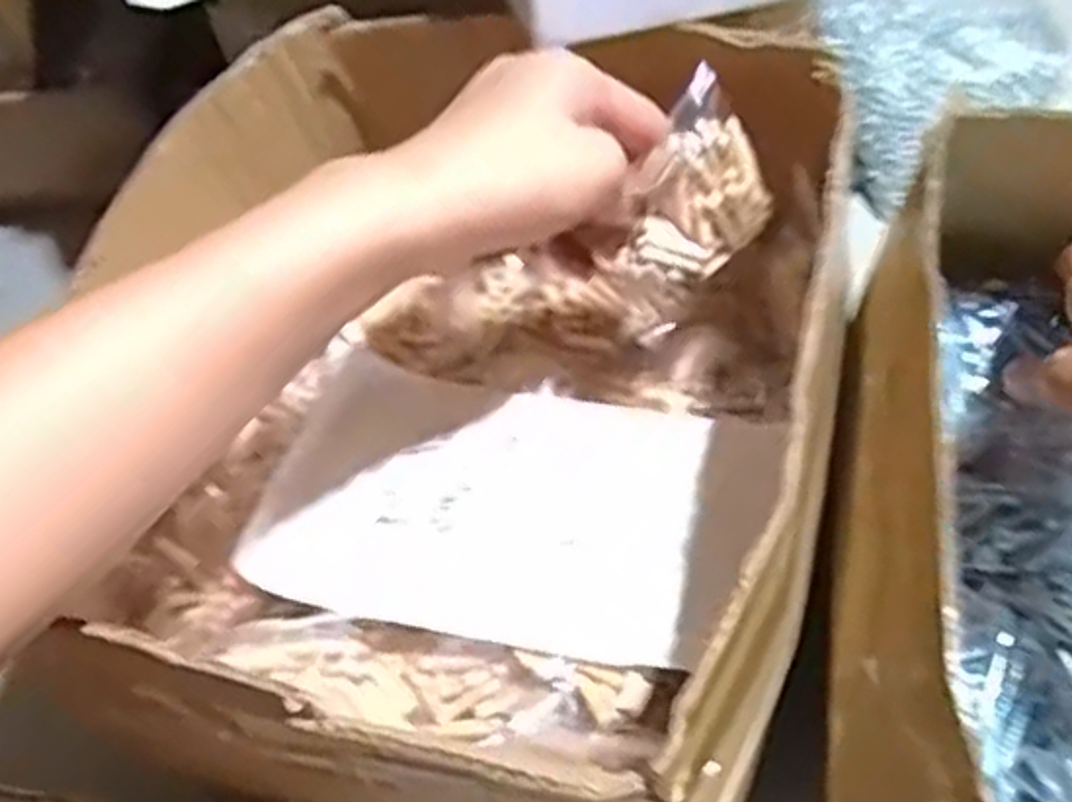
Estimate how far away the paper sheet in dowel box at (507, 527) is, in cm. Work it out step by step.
Opposite edges: (274, 469), (747, 555)
Actual size ≈ 21.1 cm
Size in the image = √((747 - 274)² + (555 - 469)²) = 481 px
Focal length ≈ 1130 px
Distance = focal length · actual size / size in the image = 1130 · 21.1 / 481 = 49.6 cm
